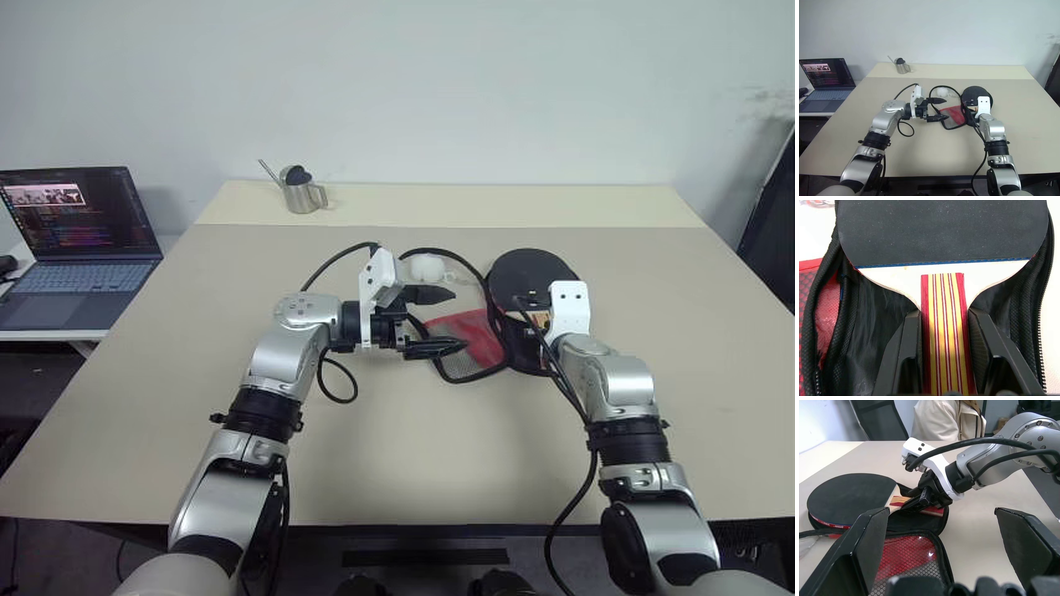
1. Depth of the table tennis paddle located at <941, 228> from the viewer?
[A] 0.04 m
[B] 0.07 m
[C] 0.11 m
C
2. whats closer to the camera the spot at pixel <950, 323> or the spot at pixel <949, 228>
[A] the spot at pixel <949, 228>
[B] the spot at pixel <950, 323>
B
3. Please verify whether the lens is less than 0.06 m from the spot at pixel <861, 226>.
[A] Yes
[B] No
B
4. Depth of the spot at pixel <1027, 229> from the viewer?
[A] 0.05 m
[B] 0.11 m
B
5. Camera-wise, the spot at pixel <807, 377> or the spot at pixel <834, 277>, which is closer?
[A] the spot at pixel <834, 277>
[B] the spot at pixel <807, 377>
B
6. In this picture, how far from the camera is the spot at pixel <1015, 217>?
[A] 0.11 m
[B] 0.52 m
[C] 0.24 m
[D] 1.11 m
A
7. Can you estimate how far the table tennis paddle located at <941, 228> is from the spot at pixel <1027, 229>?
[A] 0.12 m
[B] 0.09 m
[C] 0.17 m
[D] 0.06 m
D
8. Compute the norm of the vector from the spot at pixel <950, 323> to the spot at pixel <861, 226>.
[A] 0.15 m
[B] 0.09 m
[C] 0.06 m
B
